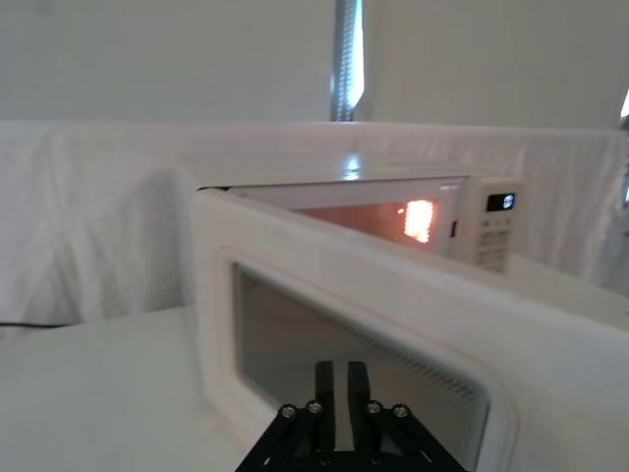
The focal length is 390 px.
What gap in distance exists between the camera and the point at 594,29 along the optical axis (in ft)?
4.42

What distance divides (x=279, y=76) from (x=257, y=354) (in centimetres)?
74.4

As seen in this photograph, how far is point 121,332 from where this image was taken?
1.919 feet

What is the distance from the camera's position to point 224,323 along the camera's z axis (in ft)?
1.21

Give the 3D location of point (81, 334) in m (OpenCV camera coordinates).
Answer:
(-0.353, 0.148, 0.576)

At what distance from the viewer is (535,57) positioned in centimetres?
126.3

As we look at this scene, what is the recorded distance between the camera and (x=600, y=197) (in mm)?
1205

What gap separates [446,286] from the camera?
19.9 centimetres

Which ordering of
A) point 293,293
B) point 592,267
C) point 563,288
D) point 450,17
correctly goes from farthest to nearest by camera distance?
point 592,267, point 450,17, point 563,288, point 293,293

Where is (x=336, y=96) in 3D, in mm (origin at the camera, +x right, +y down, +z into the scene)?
(48, -358, 1002)

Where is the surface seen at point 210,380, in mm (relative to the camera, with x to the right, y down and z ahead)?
(-116, 156, 420)

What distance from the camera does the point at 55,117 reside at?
2.420 ft

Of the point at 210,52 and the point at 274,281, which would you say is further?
the point at 210,52

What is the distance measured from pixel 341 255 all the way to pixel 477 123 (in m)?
1.17

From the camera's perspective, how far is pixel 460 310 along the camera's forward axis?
0.20 meters

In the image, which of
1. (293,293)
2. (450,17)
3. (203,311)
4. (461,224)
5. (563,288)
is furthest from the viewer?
(450,17)

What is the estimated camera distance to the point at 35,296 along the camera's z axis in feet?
2.02

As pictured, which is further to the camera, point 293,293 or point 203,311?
point 203,311

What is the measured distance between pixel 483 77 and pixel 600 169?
45.3cm

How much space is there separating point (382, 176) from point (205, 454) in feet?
1.15

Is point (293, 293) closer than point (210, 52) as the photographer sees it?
Yes

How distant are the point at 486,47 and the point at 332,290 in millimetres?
1197

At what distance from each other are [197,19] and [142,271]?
1.784 ft
